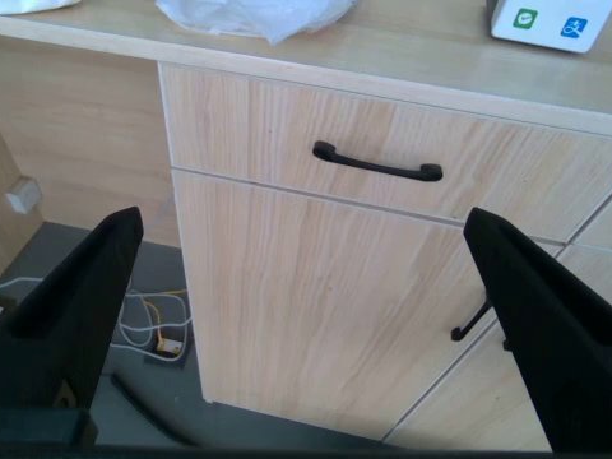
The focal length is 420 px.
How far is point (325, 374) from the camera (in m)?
0.759
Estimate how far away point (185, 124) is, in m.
0.417
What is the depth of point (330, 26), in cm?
39.8
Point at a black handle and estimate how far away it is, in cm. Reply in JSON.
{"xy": [431, 174], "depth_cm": 38.6}
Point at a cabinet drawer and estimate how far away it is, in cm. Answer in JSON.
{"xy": [538, 174], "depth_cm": 37.8}
